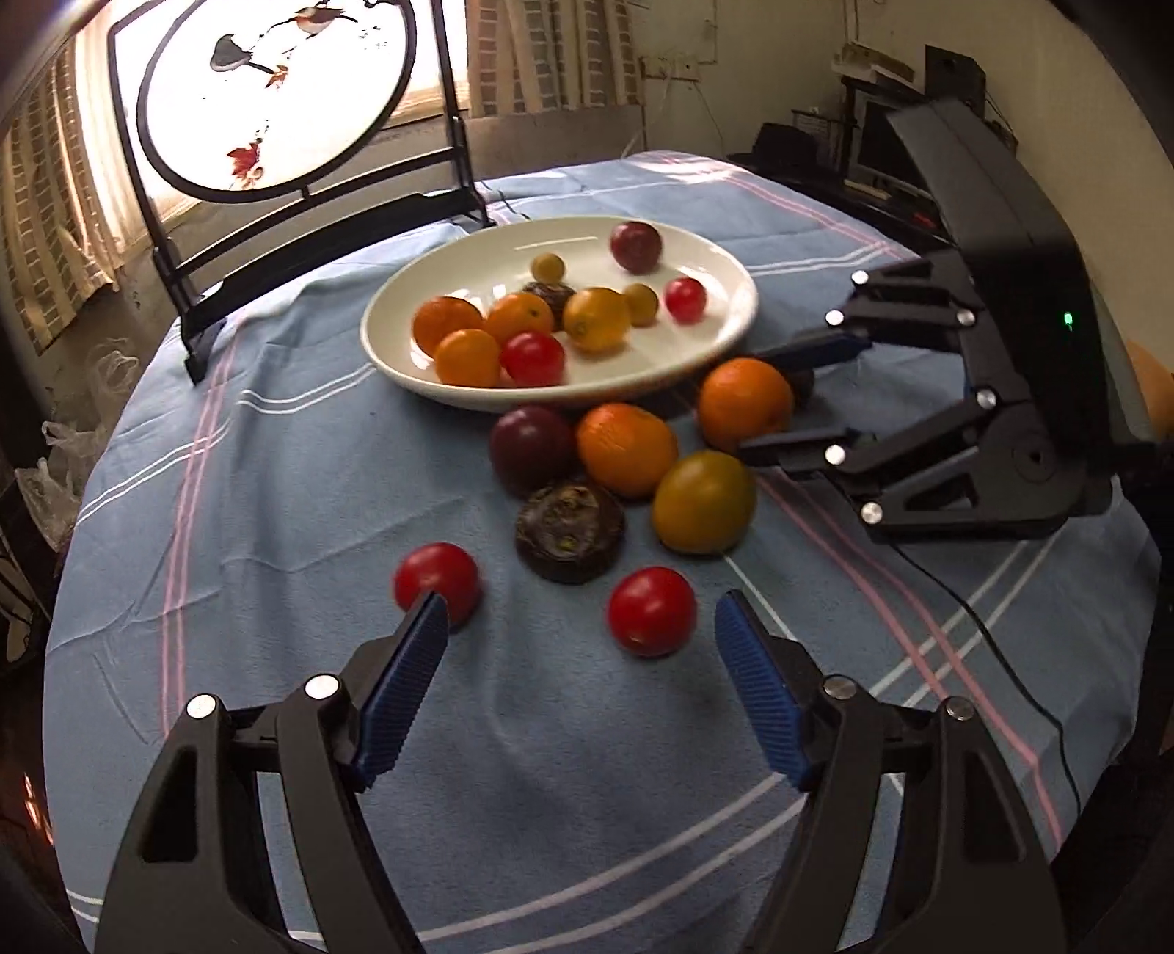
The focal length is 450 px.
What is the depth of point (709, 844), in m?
0.100
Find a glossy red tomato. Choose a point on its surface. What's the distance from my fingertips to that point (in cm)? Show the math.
Where the fingertips would meet: at (579, 600), depth ≈ 13.1 cm
Glossy red tomato: at (650, 610), depth ≈ 13.4 cm
Ahead = object depth − fingertip depth = 13.4 − 13.1 = 0.3 cm
Right of the fingertips ≈ 2.2 cm
Down from the fingertips ≈ 0.5 cm
Total distance = √(ahead² + right² + down²) = √(0.3² + 2.2² + 0.5²) = 2.3 cm
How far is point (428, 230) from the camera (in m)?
0.472
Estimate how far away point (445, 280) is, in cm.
31.7
